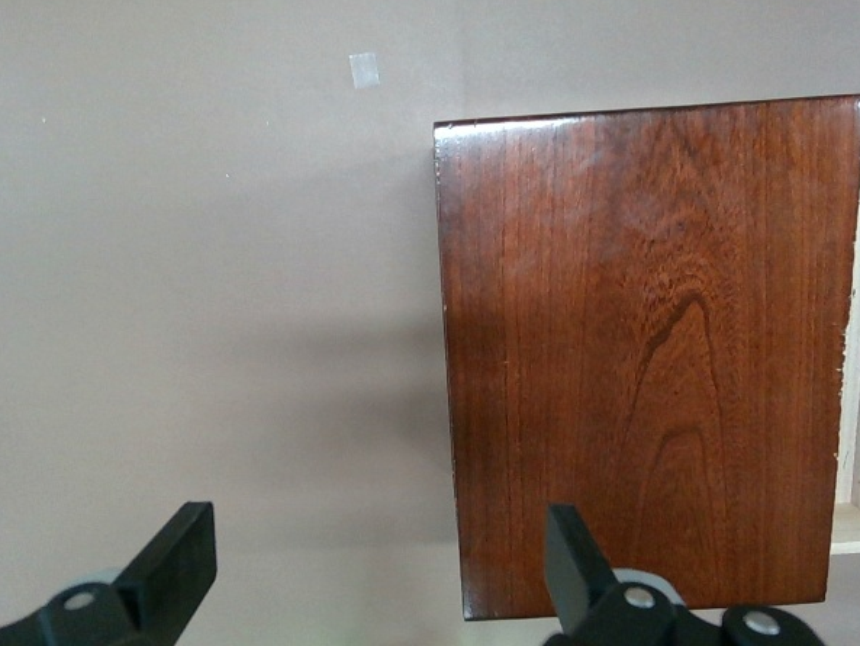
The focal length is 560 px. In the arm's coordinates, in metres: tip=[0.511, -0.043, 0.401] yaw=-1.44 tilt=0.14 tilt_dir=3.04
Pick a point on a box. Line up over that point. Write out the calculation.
Box: pixel (644, 354)
Spot straight below the gripper: (418, 276)
Error right in the picture: about 0.150 m
Error up in the picture: about -0.017 m
Picture right, in the arm's axes = (cos(yaw), sin(yaw)) = (cos(-1.44), sin(-1.44)) = (0.130, -0.991)
Picture up, in the arm's axes = (-sin(yaw), cos(yaw)) = (0.991, 0.130)
Move = error right * picture right + error up * picture up = 0.150 * (0.130, -0.991) + (-0.017) * (0.991, 0.130) = (0.003, -0.151) m
Target = tip + move = (0.511, -0.043) + (0.003, -0.151) = (0.514, -0.194) m
Length of the move = sqrt(0.003^2 + (-0.151)^2) = 0.151 m
Already lined up (within 0.02 m)? 0.151 >= 0.02, so no
